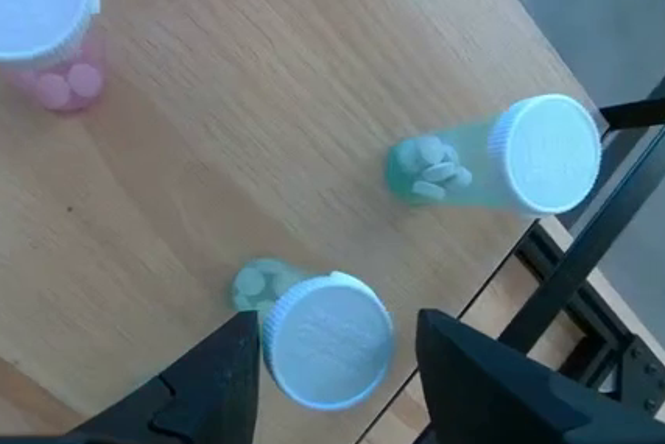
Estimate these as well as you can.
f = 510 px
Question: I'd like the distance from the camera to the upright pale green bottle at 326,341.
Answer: 4.0 inches

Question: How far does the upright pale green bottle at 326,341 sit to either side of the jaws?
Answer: Left: 0.2 inches

